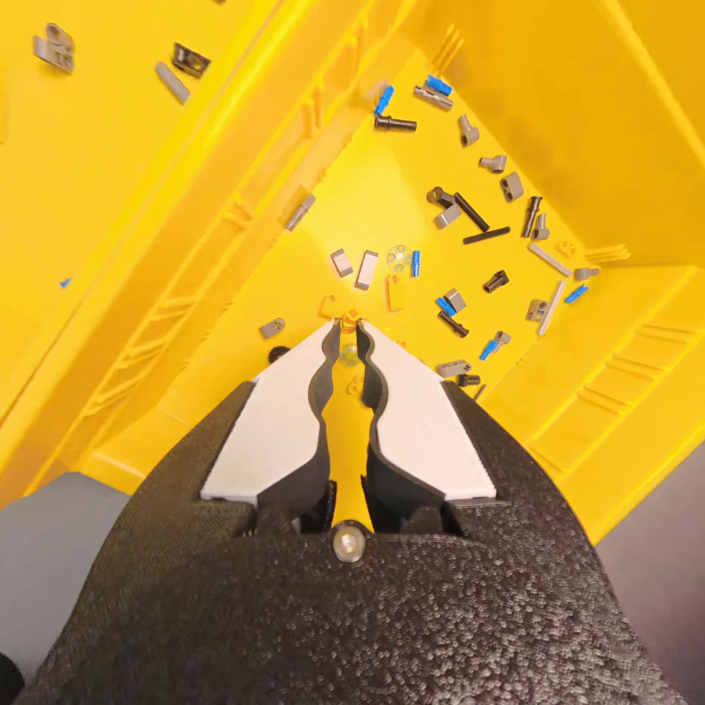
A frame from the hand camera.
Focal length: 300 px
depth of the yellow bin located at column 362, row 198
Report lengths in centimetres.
approximately 17.5 centimetres

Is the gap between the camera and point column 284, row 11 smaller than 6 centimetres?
nope

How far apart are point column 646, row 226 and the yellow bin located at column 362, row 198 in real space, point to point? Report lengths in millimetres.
approximately 156 millimetres

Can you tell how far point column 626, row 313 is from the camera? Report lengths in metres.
approximately 0.176 metres

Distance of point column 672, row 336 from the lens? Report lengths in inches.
approximately 5.9 inches

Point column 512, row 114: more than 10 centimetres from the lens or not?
yep

